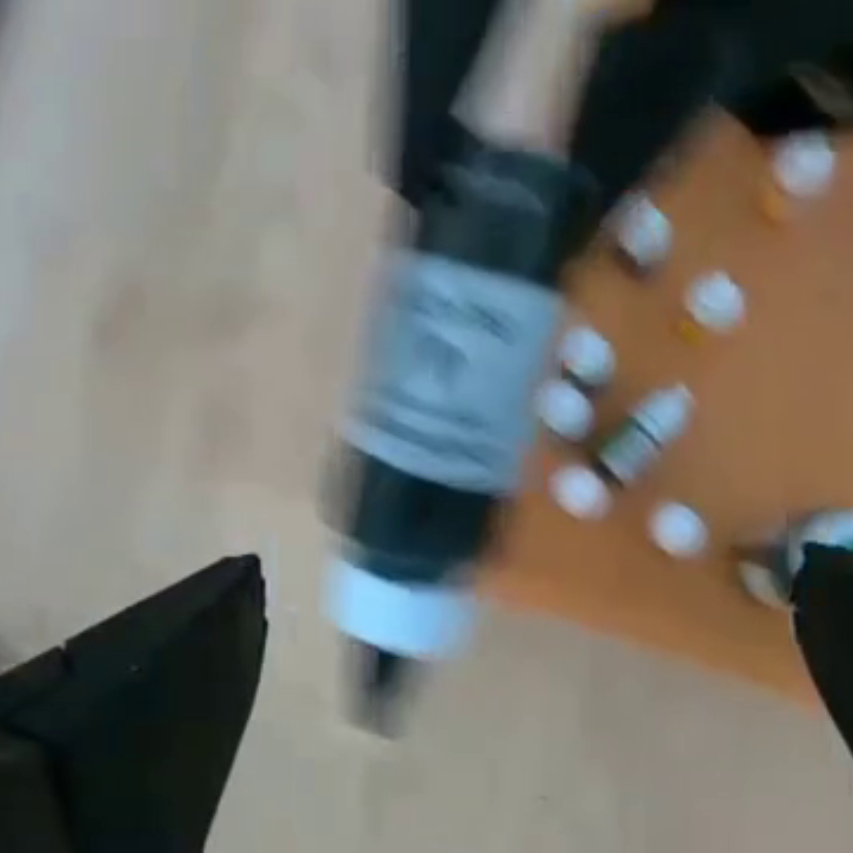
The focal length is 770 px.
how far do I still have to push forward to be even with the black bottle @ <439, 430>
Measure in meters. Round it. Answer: 0.03 meters
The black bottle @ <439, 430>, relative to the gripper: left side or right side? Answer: Left
